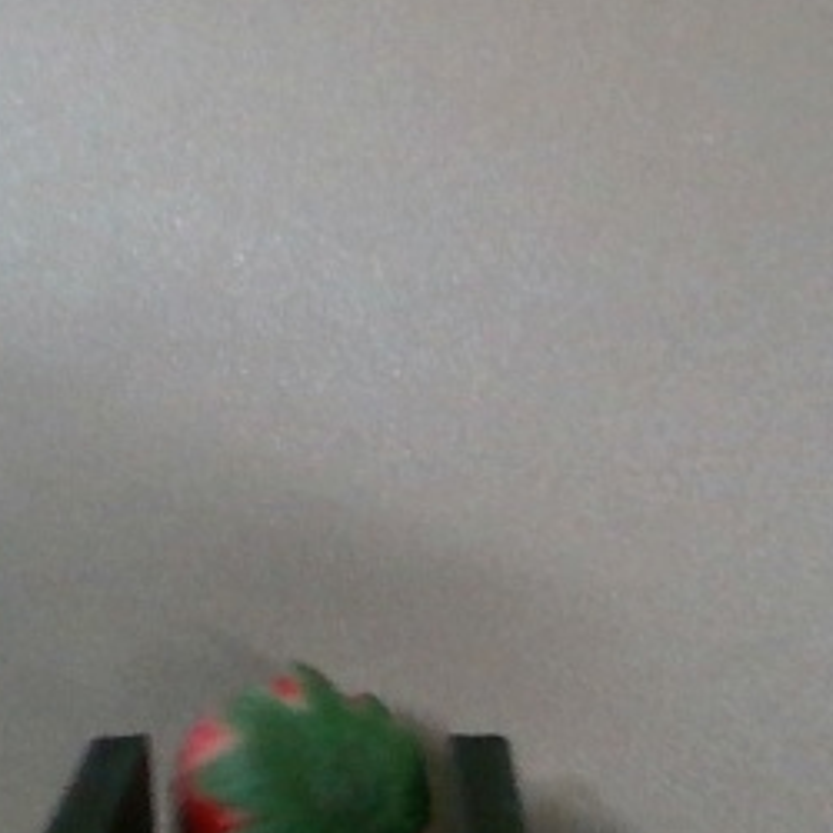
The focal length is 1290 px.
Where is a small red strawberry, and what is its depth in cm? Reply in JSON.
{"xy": [301, 818], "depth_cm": 14.6}
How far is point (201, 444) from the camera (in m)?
0.195
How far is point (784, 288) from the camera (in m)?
0.183
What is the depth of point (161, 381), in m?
0.199
